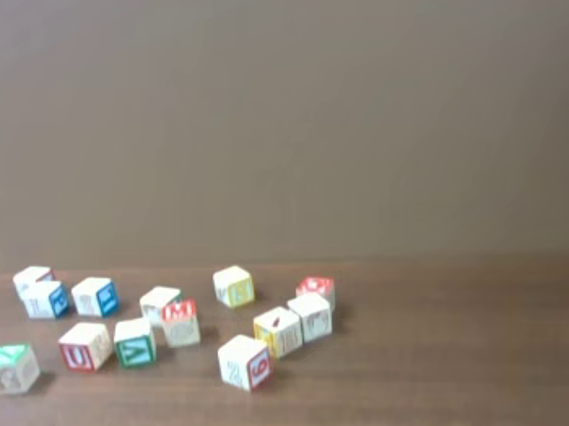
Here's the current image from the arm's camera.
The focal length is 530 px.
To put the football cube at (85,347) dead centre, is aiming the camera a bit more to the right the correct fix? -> no
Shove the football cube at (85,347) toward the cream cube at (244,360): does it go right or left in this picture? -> right
